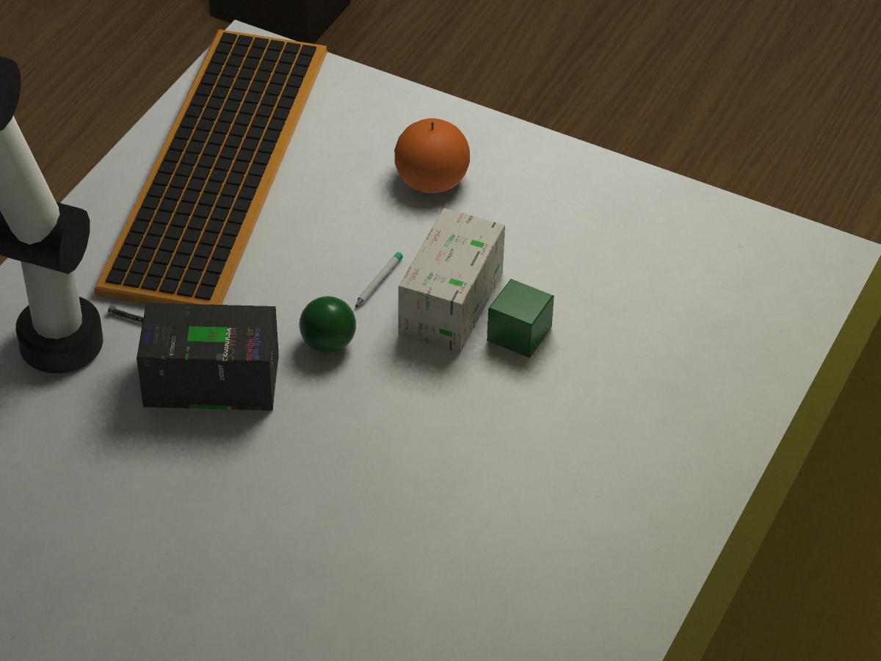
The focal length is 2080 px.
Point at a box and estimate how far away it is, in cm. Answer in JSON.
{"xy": [451, 280], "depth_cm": 205.3}
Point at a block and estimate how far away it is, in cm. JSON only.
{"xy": [520, 318], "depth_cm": 204.8}
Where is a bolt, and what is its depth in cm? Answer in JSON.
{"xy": [124, 313], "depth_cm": 210.4}
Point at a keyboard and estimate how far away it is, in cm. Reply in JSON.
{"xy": [213, 172], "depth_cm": 223.5}
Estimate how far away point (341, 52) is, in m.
3.782
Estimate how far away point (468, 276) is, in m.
2.056
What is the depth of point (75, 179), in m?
3.539
